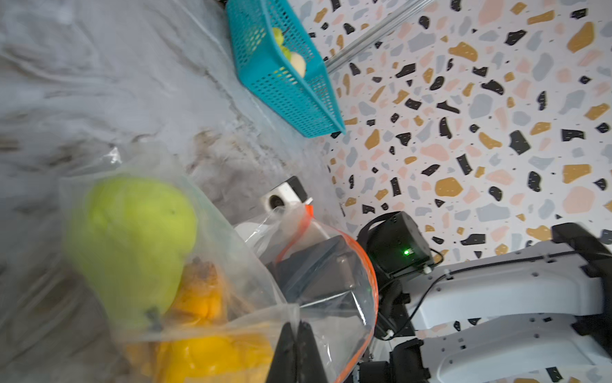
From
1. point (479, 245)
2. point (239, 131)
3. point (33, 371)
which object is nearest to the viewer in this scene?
point (33, 371)

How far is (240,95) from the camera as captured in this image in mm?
433

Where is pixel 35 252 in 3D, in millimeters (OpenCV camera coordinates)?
(-173, 36, 140)

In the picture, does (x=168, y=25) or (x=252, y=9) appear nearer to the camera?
(x=168, y=25)

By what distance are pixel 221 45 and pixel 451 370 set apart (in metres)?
0.619

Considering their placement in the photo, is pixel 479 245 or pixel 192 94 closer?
pixel 192 94

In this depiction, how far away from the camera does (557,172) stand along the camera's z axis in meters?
0.584

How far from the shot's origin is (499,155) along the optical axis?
2.072ft

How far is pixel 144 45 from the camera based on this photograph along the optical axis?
0.277 m

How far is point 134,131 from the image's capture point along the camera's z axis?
227 millimetres

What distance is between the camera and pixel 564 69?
592mm

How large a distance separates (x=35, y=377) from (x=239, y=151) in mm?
297

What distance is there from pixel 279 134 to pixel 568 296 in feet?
1.594

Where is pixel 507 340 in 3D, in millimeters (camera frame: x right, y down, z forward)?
(261, 181, 299)

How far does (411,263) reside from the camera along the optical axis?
263 mm

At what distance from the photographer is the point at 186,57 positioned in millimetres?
337

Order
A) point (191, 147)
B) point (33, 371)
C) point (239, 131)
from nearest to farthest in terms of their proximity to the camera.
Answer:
1. point (33, 371)
2. point (191, 147)
3. point (239, 131)

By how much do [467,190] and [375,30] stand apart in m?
0.531

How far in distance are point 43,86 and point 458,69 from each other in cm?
84.3

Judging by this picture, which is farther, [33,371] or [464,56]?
[464,56]

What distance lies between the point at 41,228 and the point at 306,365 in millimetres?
194

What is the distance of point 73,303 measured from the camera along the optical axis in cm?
14.6

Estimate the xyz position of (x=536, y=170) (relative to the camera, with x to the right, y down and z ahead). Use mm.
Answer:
(574, -49, 600)
